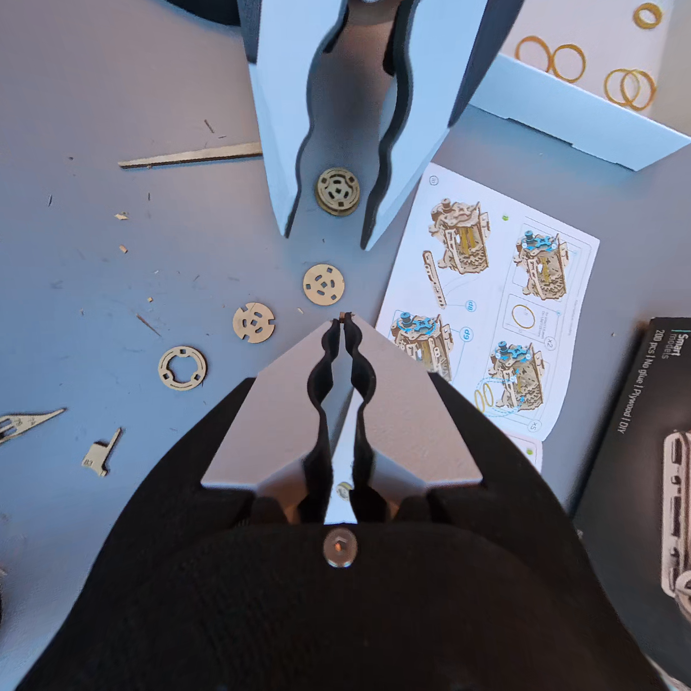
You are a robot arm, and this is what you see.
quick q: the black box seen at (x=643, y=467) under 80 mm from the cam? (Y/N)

N

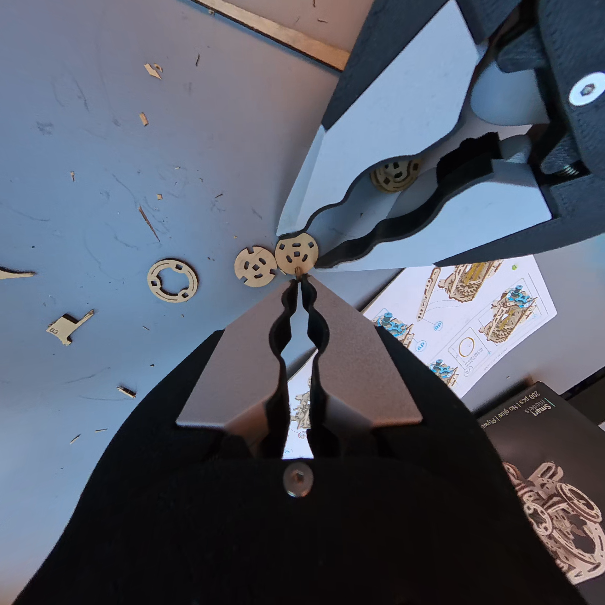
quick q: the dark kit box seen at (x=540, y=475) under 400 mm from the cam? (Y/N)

Y

